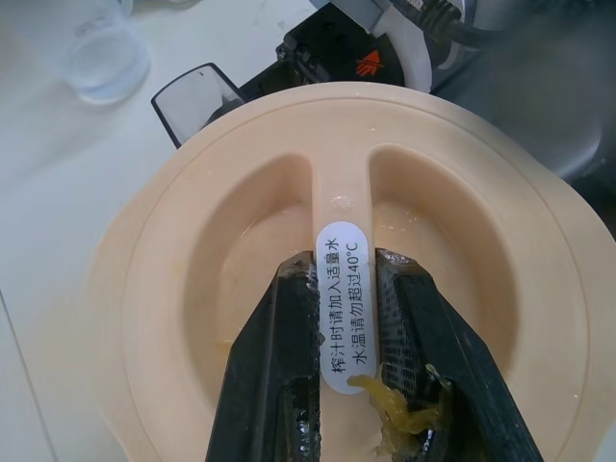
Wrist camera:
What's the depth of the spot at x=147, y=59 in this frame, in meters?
Around 0.365 m.

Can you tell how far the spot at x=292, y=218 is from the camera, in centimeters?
Maybe 12.2 cm.

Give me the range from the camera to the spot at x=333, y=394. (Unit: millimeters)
Around 89 mm.

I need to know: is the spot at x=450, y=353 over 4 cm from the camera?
yes

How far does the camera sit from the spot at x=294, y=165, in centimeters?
Looks like 11.5 cm.

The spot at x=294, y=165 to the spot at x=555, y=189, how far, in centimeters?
Around 7.3 cm, point to point.

